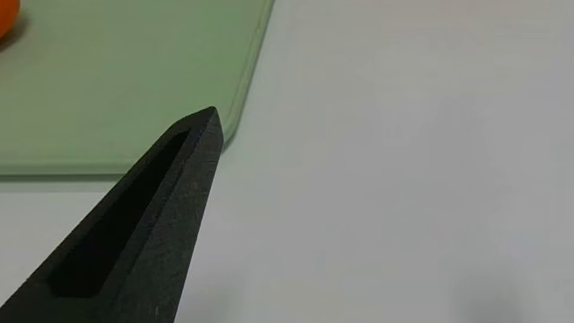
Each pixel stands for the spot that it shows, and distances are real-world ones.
the spot at pixel (476, 43) ↔ the spot at pixel (184, 242) distance ... 10.8 inches.
the spot at pixel (483, 134) camera depth ... 10.6 inches.
additional distance the spot at pixel (76, 60) beyond the spot at pixel (328, 312) ... 5.6 inches.
the spot at pixel (328, 312) ↔ the spot at pixel (76, 60) distance ... 9.0 inches.
the spot at pixel (152, 277) compared to the spot at pixel (169, 20), nearer ... The spot at pixel (152, 277).
the spot at pixel (184, 242) z-depth ... 4.1 inches.
the spot at pixel (152, 277) to the spot at pixel (483, 134) straight line ... 8.6 inches.
the spot at pixel (476, 43) range from camera ... 12.9 inches.
